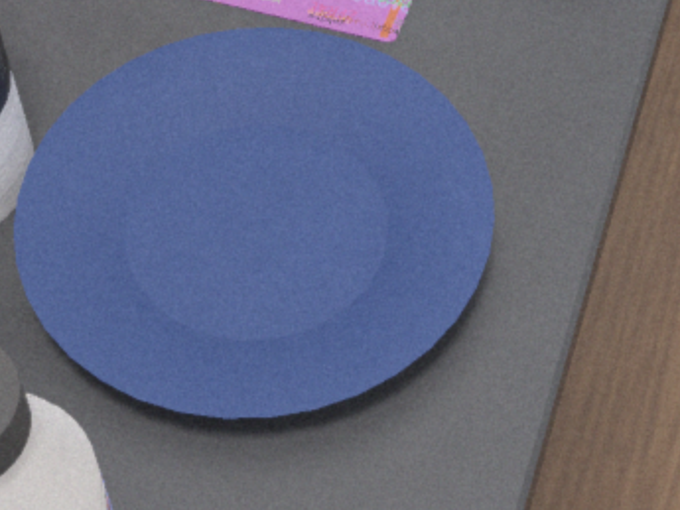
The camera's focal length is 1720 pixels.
What's the camera's distance to pixel (172, 343)? In cm, please. Round it.
Answer: Approximately 50cm.
I want to know how far pixel (367, 184) is from the camera. In cm, please. Round it.
Answer: Approximately 53cm.
Which is closer to the camera if you compare pixel (661, 152) and pixel (111, 359)?
Answer: Pixel (111, 359).
